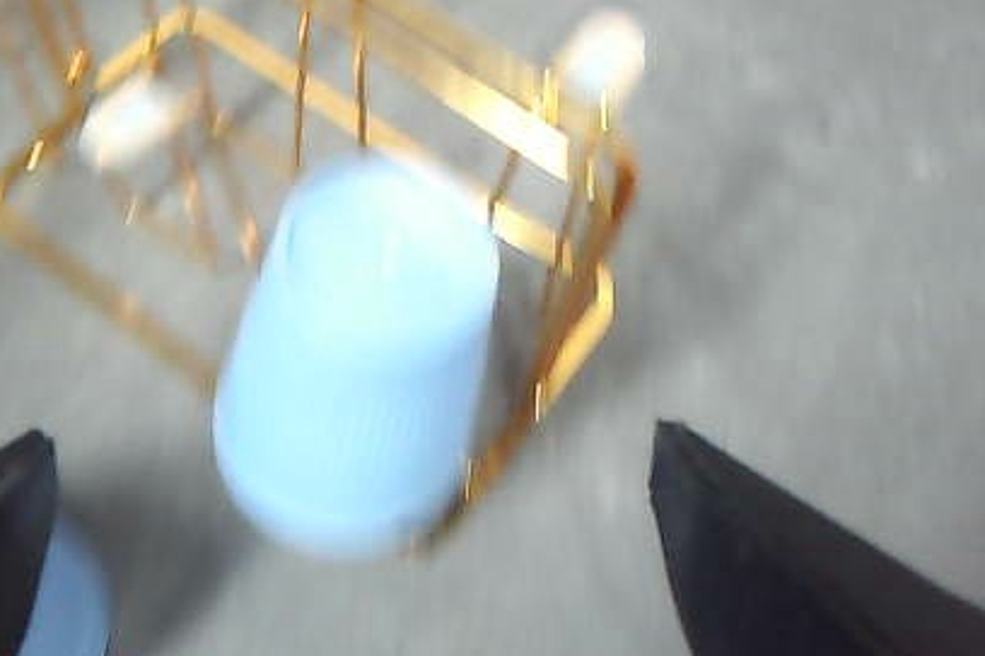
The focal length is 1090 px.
The gripper's remaining advance to be level with the cup at pixel (x=351, y=379) is 122 millimeters.
